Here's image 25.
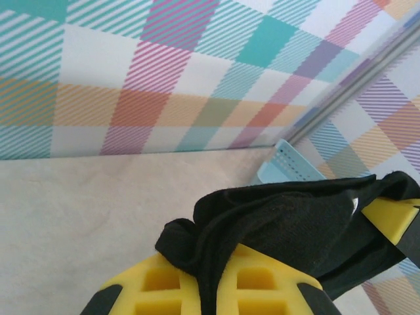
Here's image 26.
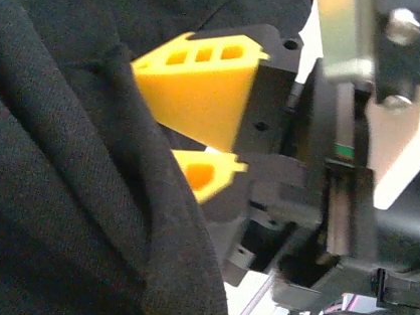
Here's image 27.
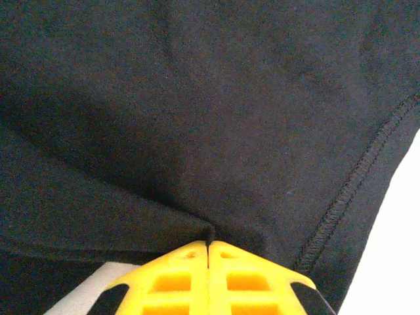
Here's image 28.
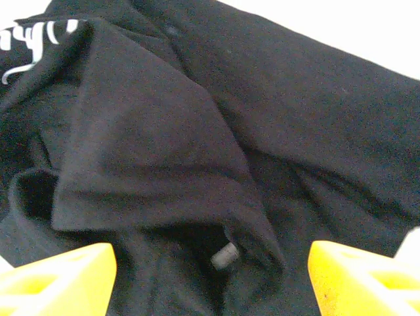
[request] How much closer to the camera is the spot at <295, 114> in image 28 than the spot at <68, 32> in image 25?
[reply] 10.7 cm
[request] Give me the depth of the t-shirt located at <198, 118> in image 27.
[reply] 10.7 cm
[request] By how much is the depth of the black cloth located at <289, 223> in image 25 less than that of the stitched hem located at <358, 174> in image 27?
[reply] 2.7 cm
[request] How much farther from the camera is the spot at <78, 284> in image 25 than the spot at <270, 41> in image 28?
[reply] 16.8 cm
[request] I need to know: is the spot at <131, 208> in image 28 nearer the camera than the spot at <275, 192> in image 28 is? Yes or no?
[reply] yes
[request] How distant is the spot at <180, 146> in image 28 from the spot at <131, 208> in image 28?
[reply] 4.3 cm
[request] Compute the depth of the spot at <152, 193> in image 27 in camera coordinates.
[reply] 10.2 cm
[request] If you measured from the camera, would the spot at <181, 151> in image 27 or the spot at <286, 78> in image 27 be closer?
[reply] the spot at <181, 151> in image 27
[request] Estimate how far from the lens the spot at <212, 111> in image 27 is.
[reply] 11.0 cm
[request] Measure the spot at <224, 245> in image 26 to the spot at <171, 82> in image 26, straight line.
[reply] 7.5 cm
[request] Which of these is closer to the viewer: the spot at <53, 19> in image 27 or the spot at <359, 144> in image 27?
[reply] the spot at <53, 19> in image 27
